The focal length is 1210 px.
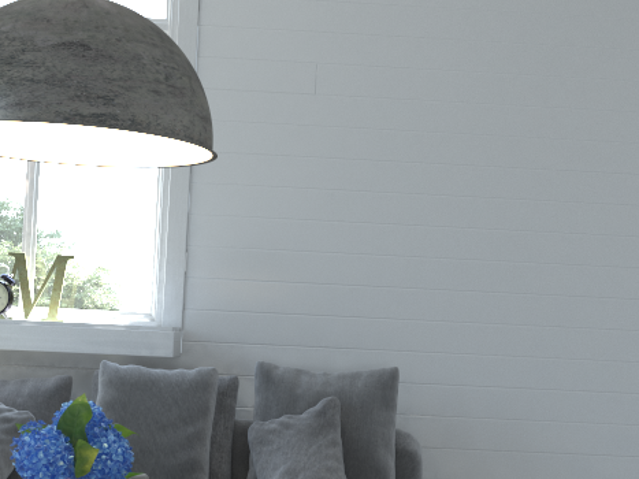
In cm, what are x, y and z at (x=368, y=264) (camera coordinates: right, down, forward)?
(23, 12, 568)

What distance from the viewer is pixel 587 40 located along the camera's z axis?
5.77m

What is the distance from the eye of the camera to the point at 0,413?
16.4 feet

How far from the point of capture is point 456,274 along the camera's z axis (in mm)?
5680

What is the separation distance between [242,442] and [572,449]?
1574mm

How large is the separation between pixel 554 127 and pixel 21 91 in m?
3.86

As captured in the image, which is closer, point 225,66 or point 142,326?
point 142,326

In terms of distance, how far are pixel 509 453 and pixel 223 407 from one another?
1.39 m

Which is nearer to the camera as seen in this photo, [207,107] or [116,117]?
[116,117]

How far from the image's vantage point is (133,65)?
233cm

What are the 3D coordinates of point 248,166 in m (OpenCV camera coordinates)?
(-0.33, -0.34, 5.72)

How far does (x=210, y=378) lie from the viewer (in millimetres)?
5110

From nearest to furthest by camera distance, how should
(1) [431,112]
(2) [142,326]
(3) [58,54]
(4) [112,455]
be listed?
(3) [58,54] → (4) [112,455] → (2) [142,326] → (1) [431,112]

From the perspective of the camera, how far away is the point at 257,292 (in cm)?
568

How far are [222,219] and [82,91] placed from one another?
344 centimetres

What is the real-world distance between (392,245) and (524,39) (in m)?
1.17

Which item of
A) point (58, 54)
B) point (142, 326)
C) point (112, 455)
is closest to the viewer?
point (58, 54)

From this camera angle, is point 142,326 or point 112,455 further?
point 142,326

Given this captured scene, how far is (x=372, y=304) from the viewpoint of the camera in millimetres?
5670

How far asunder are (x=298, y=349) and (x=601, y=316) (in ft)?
4.70

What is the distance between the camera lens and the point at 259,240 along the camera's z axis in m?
5.69

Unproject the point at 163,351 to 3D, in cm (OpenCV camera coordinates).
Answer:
(-69, 49, 536)

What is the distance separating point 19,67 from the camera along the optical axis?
227 cm
